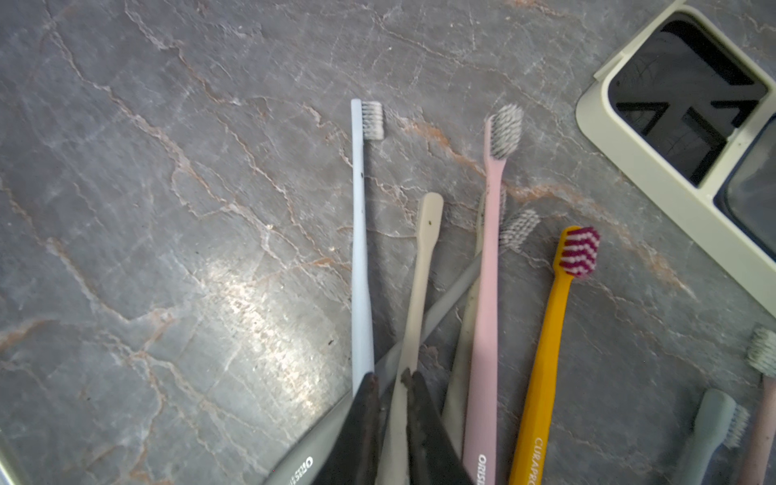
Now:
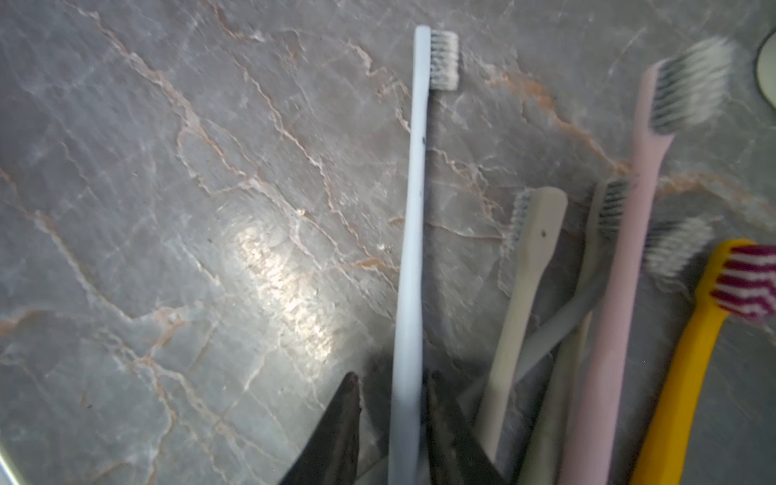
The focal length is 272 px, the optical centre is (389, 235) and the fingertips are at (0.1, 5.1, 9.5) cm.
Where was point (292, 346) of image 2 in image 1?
[264, 330]
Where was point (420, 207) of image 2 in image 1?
[363, 220]
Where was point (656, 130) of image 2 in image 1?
[494, 157]
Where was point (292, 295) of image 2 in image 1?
[263, 290]
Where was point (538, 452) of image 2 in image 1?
[453, 391]
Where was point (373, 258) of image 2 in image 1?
[326, 257]
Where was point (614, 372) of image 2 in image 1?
[493, 320]
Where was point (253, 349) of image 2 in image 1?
[232, 336]
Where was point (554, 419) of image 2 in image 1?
[461, 364]
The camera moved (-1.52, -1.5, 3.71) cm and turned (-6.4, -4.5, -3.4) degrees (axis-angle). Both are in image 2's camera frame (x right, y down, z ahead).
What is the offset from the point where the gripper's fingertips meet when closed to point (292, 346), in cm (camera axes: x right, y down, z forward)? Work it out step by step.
In image 1: (264, 330)
Lens distortion: small
Corrected for the turn = (264, 330) rotated by (6.4, 4.5, 3.4) degrees = (288, 288)
Shift in y = 288 − 346 = -58 px
Pixels from centre = 288 − 235 = 53 px
Depth = (focal length × move down − pixels from centre × move ahead) ÷ shift = (272 × (-1.5) − 53 × 3.71) ÷ (-58) = (-408 − 196.63) ÷ (-58) = -604.63 ÷ (-58) = 10.4 cm
Right of the camera ≈ -3.7 cm
Down from the camera ≈ 3.9 cm
From the fingertips = (right, down, depth) − fingertips = (-3.7, 3.9, 10.4) − (0.1, 5.1, 9.5) = (-3.8, -1.2, 0.9) cm
Would closing now pinch that exact spot? maybe
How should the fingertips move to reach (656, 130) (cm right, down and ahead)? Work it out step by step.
In image 1: (494, 157)
Lens distortion: small
Corrected for the turn = (494, 157) rotated by (6.4, 4.5, 3.4) degrees = (530, 127)
Shift in x = 530 − 656 = -126 px
Pixels from centre = 530 − 389 = 141 px
Depth = (focal length × move right − pixels from centre × move ahead) ÷ shift = (272 × (-1.52) − 141 × 3.71) ÷ (-126) = (-413.44 − 523.11) ÷ (-126) = -936.55 ÷ (-126) = 7.4 cm
Right of the camera ≈ 7.3 cm
Down from the camera ≈ -2.7 cm
From the fingertips = (right, down, depth) − fingertips = (7.3, -2.7, 7.4) − (0.1, 5.1, 9.5) = (7.2, -7.8, -2.1) cm
Would closing now pinch that exact spot? no
